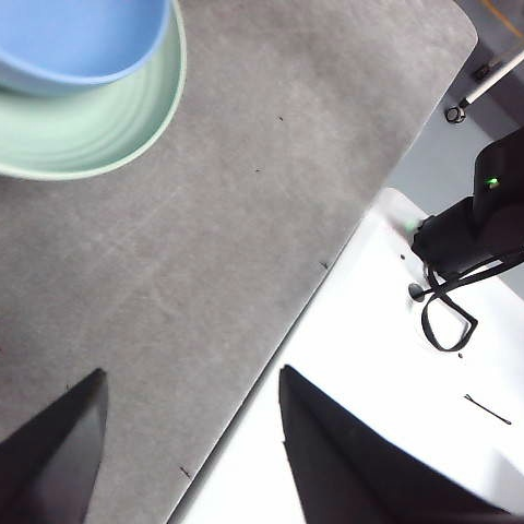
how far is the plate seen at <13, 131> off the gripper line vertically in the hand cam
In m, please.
up 0.039

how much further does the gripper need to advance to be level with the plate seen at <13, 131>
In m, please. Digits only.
0.213

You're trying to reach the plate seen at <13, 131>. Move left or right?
left

